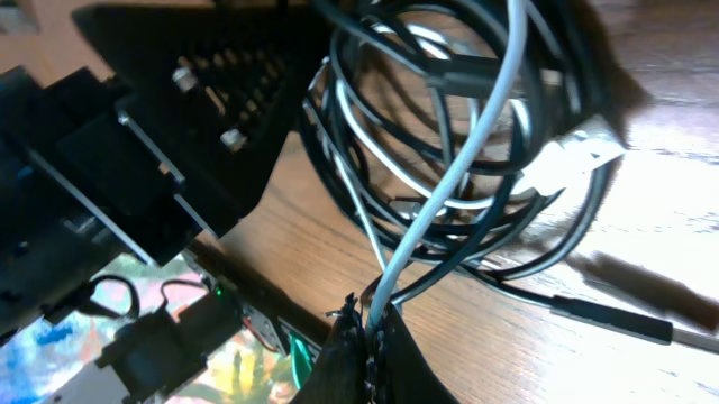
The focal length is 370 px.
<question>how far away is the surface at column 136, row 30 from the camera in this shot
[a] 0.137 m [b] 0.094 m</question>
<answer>b</answer>
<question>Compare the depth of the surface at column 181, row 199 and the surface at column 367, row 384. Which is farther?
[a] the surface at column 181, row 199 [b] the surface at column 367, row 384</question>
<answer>a</answer>
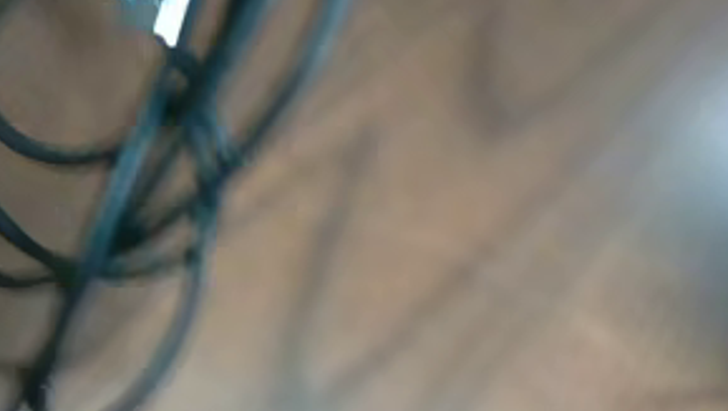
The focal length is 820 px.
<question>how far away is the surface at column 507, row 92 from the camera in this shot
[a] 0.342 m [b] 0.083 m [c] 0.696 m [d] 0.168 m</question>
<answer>a</answer>
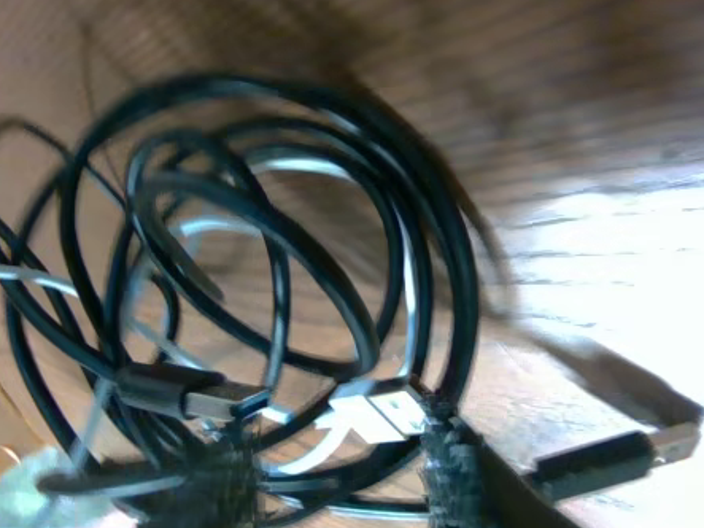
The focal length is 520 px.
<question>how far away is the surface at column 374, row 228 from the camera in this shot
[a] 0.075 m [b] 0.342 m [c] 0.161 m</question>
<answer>c</answer>
